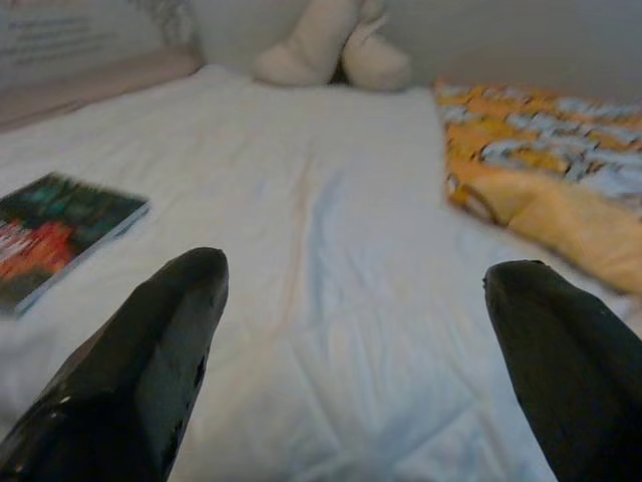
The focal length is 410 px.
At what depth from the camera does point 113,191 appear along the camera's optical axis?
0.504 m

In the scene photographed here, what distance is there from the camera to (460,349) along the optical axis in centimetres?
32.5

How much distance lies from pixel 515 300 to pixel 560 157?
0.755 metres

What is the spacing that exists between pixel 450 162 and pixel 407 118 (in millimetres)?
297

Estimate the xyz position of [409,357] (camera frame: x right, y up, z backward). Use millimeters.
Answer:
(65, -88, -316)

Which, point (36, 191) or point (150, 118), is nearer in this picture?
point (36, 191)

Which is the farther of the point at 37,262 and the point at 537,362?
the point at 37,262

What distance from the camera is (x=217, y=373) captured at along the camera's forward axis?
306 mm

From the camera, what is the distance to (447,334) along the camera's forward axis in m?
0.336

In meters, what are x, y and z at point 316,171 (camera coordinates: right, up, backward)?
(-0.014, 0.110, -0.624)

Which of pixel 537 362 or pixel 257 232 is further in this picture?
pixel 257 232

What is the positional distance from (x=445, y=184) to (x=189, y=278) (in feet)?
1.831

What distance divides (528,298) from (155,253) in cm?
38.8

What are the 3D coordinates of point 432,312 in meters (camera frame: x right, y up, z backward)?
(0.093, -0.060, -0.355)

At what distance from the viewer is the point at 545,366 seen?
0.076 meters

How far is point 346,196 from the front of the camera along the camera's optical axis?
54.9 centimetres

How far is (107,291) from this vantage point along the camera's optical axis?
359 millimetres

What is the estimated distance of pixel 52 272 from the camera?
0.372 m

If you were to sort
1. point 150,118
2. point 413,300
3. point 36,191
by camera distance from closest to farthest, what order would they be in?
1. point 413,300
2. point 36,191
3. point 150,118

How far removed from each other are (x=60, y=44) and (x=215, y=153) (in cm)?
53.1

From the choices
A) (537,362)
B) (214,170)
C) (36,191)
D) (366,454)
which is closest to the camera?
(537,362)

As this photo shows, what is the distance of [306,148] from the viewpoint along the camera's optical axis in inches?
27.91

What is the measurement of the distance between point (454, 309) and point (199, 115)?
708 millimetres
